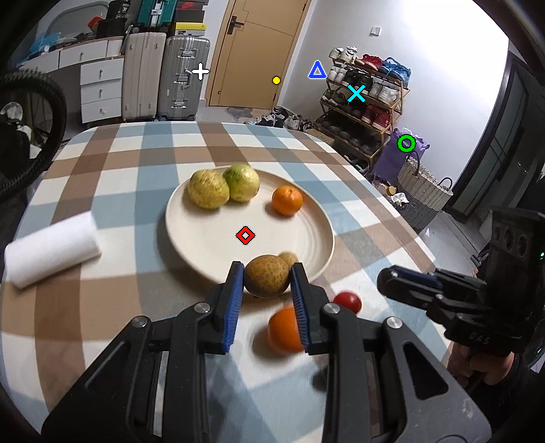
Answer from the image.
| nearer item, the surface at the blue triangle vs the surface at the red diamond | surface at the red diamond |
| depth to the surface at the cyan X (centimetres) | 167 |
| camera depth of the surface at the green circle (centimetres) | 132 |
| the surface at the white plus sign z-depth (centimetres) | 144 |
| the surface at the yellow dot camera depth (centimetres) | 245 |
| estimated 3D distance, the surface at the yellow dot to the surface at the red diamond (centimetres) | 286 |
